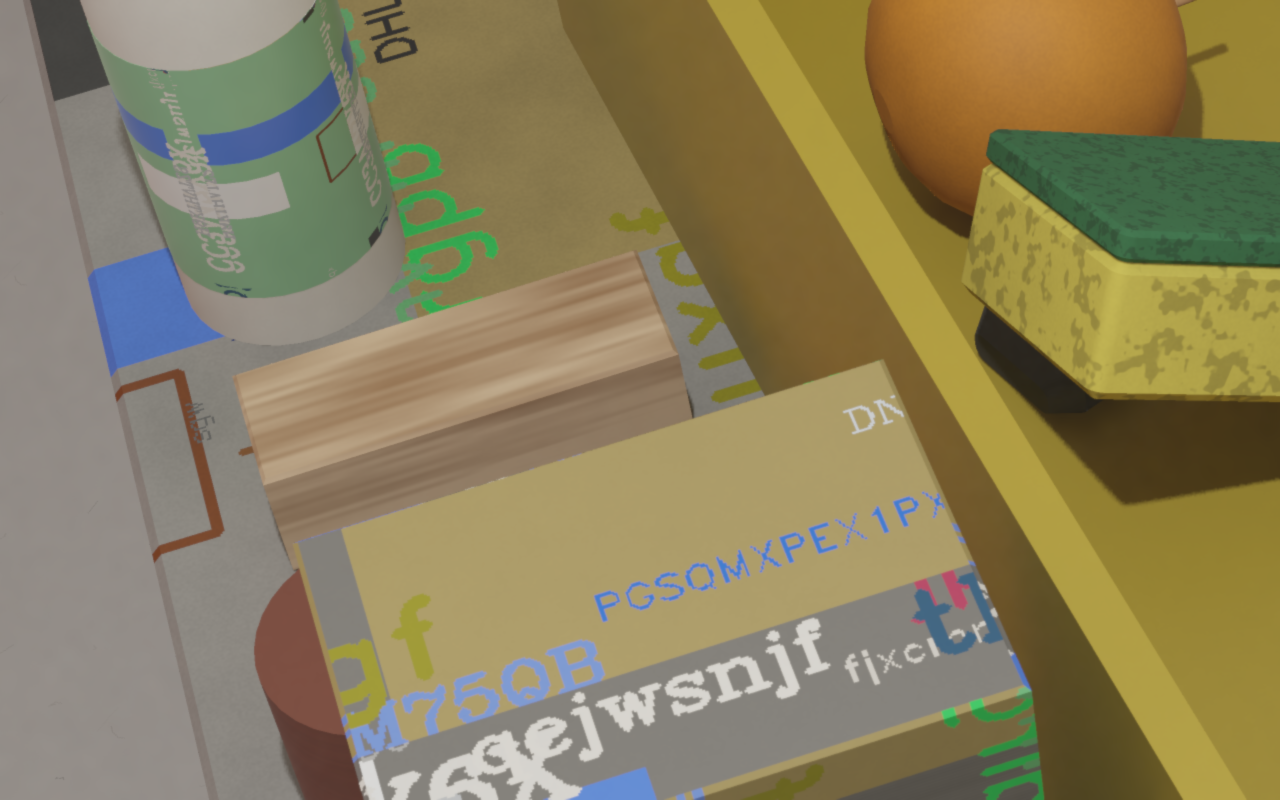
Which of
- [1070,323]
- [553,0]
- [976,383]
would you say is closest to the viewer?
[976,383]

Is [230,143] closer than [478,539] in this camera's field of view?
No

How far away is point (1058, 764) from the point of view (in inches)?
23.31

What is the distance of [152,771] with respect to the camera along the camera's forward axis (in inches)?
61.77

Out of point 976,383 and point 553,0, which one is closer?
point 976,383

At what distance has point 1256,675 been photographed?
2.204ft

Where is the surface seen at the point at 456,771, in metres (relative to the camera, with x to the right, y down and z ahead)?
(-0.025, 0.050, 0.493)

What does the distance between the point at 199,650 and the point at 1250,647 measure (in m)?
0.20

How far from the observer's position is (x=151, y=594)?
163.4 cm

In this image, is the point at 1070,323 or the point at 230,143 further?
the point at 230,143

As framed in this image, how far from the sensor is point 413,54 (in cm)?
82.1

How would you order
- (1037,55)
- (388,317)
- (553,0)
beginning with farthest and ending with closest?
(553,0)
(388,317)
(1037,55)

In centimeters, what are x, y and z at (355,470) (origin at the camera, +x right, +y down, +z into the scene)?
(-5.5, 1.4, 71.0)

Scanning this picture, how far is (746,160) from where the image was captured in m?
0.66

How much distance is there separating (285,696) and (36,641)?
100.1 cm

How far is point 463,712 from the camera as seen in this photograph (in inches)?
19.67

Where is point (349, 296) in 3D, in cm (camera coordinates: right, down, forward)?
(-6.1, -2.2, 76.4)

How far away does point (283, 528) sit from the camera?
71.6 centimetres

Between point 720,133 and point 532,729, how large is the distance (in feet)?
0.68

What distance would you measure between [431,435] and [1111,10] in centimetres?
15.6

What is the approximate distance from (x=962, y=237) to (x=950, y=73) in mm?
54

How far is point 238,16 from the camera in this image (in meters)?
0.70

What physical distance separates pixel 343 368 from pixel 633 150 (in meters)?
0.10
